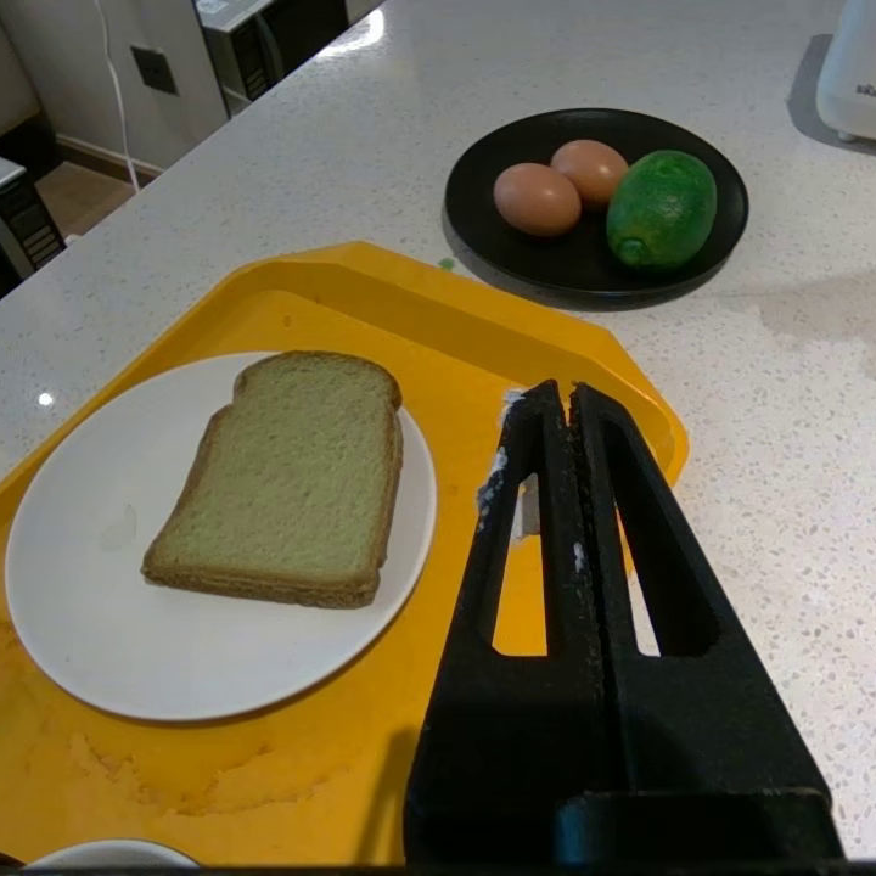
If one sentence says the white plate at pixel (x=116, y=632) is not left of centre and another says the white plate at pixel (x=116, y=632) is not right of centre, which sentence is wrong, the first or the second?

The first

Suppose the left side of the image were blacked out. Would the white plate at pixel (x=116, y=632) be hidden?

Yes

